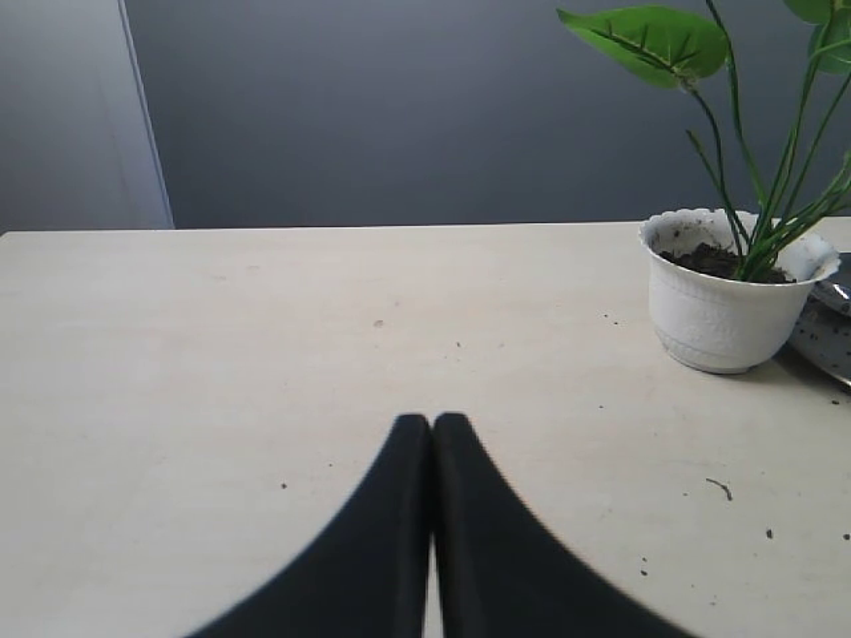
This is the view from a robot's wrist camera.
Query: Would you say the white scalloped pot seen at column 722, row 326 is left or right of the gripper?
Options: right | left
Result: right
Query: In the direction the gripper is pointing, how far off is the white scalloped pot?
Options: 31.7 cm | 49.1 cm | 20.4 cm | 13.2 cm
Result: 31.7 cm
